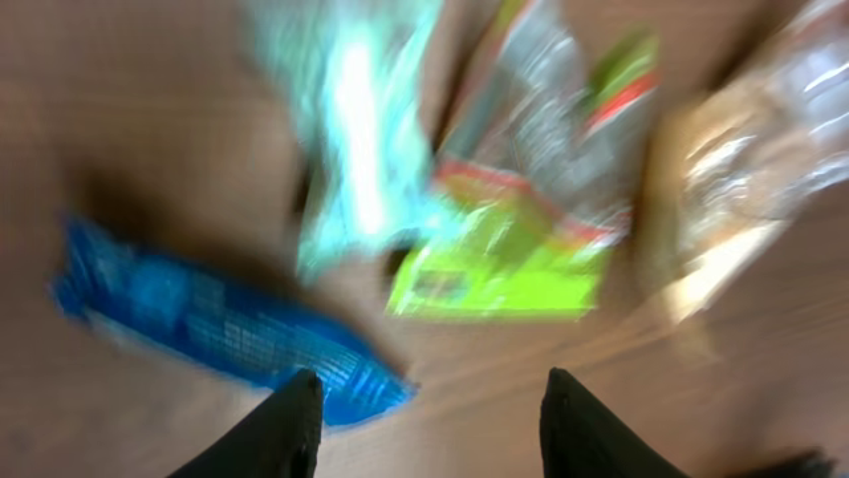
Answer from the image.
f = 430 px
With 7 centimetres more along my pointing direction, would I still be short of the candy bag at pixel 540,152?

Yes

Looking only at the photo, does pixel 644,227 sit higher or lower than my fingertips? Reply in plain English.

In the photo, pixel 644,227 appears higher than the fingertips.

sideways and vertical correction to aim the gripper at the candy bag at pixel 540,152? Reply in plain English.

Move 5.3 centimetres right and 2.1 centimetres up to align with the candy bag at pixel 540,152.

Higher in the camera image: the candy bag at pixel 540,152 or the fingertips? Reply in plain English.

The candy bag at pixel 540,152 is higher in the camera image.

